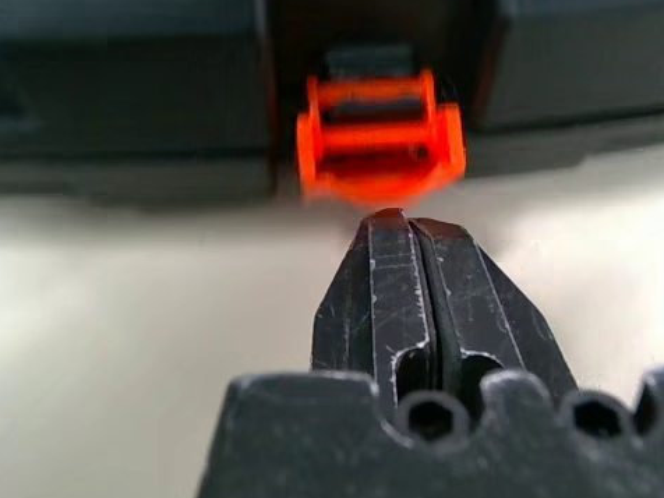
What's the distance to the orange latch seen at [380, 141] from the camera position?
A: 4 cm
B: 20 cm
C: 9 cm
D: 2 cm

C

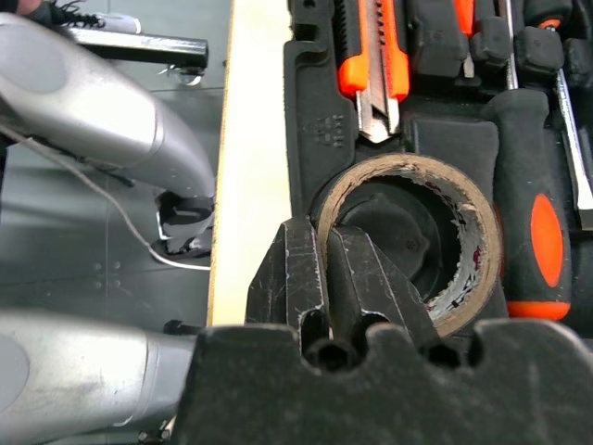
What's the distance to the spot at pixel [545, 152] from the camera position?
A: 7 cm
B: 14 cm

B

